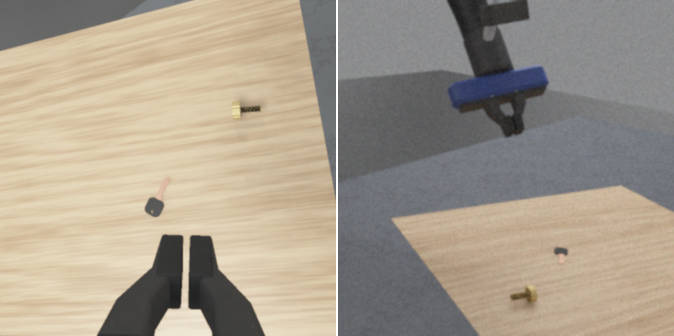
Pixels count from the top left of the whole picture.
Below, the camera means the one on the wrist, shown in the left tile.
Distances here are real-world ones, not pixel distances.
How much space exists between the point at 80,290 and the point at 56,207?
10.3 centimetres

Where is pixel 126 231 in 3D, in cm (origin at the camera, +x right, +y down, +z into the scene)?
(-4.7, 7.3, 33.3)

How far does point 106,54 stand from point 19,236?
9.92 inches

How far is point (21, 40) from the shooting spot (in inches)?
49.41

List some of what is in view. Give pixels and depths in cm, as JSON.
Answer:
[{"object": "key", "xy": [157, 201], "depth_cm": 32.3}, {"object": "bolt", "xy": [243, 109], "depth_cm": 29.8}]

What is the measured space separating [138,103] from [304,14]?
0.210 m

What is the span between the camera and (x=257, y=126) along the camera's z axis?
0.993 feet

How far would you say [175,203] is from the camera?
32.0 centimetres

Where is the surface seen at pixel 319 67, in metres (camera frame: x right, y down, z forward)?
(0.161, -0.107, 0.291)

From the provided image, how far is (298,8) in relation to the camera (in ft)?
0.998

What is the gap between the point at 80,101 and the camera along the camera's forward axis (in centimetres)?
37.1

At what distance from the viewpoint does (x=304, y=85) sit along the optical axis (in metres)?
0.293

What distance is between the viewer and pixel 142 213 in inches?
12.98

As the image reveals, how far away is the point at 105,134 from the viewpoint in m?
0.355
